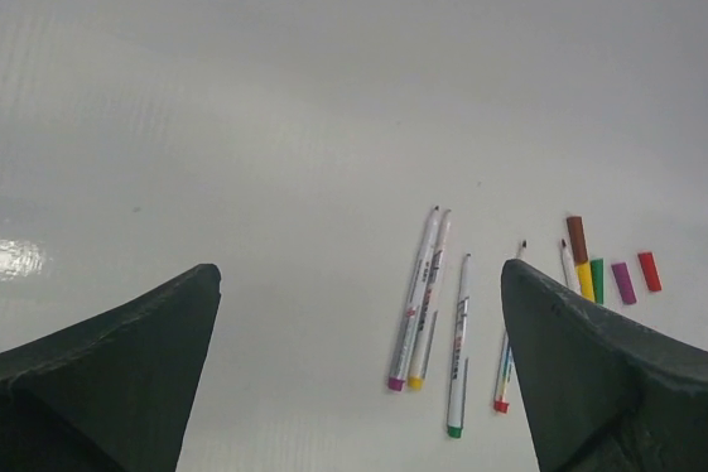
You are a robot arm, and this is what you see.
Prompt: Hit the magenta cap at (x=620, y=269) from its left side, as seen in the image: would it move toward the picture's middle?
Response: no

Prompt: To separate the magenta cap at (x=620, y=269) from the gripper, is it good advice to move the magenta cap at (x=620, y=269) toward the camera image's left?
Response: no

